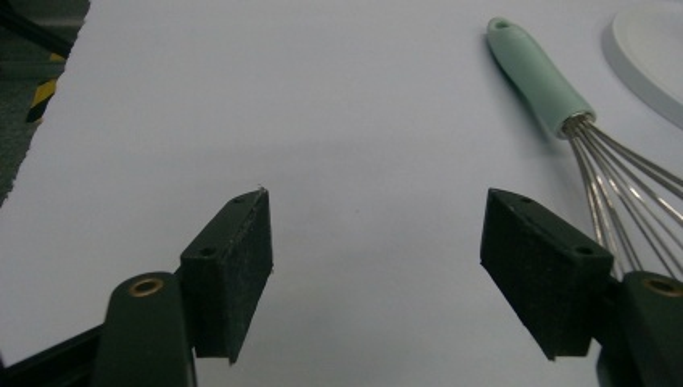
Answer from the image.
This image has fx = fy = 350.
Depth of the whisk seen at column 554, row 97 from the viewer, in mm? approximately 193 mm
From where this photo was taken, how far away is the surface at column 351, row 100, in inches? approximately 8.2 in
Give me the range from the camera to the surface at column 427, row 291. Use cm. approximately 14.4 cm
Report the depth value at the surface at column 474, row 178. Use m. approximately 0.183 m
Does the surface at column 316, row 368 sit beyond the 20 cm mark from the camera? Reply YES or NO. NO
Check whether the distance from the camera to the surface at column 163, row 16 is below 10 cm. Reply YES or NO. NO
